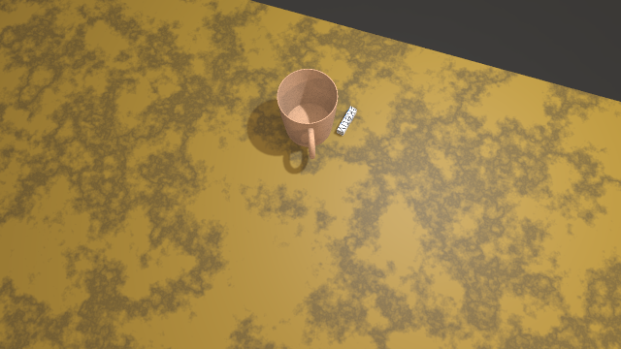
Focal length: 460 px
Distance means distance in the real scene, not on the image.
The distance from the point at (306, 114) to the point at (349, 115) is 7.8 cm.
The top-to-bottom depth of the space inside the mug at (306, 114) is 10.9 cm.
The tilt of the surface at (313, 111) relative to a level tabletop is 0°.
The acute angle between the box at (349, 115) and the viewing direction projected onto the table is 32°.
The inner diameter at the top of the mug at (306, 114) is 9.1 cm.
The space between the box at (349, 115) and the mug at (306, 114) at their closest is 0.9 cm.
